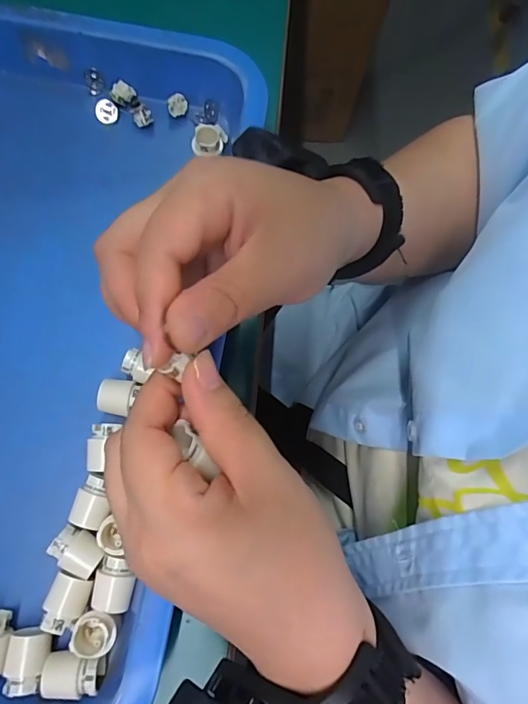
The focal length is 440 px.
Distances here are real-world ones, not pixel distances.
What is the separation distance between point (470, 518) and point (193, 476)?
13.0 cm

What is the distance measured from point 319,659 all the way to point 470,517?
9.2 centimetres

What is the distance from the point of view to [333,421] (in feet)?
1.04

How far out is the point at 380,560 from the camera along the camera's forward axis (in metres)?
0.24

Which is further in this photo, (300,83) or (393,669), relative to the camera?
(300,83)

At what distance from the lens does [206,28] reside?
1027 mm

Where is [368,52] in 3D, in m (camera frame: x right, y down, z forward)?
(0.251, -0.723, 1.097)

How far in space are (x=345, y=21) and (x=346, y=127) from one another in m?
0.32

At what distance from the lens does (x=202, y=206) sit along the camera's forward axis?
0.533 feet

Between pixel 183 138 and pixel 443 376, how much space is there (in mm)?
261

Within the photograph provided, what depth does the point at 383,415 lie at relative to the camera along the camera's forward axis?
0.29 metres

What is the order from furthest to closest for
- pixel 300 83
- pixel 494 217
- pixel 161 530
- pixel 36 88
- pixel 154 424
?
pixel 300 83, pixel 36 88, pixel 494 217, pixel 154 424, pixel 161 530

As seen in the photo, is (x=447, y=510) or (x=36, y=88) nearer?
(x=447, y=510)

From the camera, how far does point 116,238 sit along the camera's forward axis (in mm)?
174

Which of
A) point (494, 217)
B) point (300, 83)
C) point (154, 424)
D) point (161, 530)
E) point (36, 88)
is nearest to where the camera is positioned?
point (161, 530)

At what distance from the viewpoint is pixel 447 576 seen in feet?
0.65

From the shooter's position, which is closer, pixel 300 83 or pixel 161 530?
pixel 161 530

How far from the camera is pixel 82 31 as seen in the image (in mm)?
311

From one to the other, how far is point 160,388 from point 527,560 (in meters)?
0.16

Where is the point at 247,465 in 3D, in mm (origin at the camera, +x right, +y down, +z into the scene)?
(-6, 40, 157)

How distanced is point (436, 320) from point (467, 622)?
0.478ft

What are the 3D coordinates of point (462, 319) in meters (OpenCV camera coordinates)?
(0.101, -0.016, 0.229)

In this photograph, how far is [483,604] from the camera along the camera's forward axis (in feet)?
0.59
